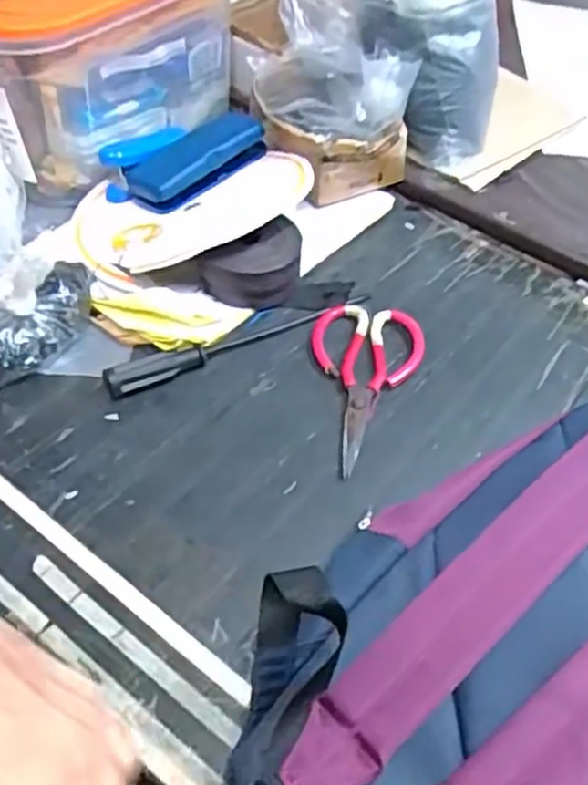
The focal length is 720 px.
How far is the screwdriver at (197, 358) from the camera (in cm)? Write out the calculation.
Edge pixels: (106, 387), (336, 309)
True span across the view ~ 21.8 cm
Span in pixels = sqrt((336 - 106)**2 + (387 - 309)**2) = 243 px
Depth = focal length * true span / span in pixels = 720 * 21.8 / 243 = 64.6 cm
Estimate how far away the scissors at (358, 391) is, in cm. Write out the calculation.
Edge pixels: (315, 319), (351, 474)
True span across the view ~ 14.1 cm
Span in pixels = sqrt((351 - 315)**2 + (474 - 319)**2) = 159 px
Depth = focal length * true span / span in pixels = 720 * 14.1 / 159 = 63.8 cm
